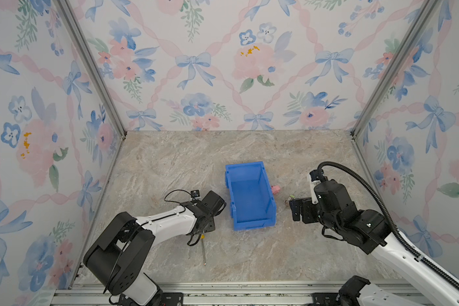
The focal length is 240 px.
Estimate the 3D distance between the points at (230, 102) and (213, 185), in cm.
39.0
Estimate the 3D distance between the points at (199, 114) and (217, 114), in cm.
8.7
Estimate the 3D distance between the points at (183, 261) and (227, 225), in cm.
19.9
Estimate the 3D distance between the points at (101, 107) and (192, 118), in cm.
40.5
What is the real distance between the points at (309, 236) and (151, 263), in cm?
57.0
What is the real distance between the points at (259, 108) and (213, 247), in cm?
65.5
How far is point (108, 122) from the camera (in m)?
1.149
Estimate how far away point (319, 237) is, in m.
0.896
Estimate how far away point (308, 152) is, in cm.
115.1
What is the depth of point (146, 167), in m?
1.094
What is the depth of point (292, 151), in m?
1.150
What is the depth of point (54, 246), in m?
0.778
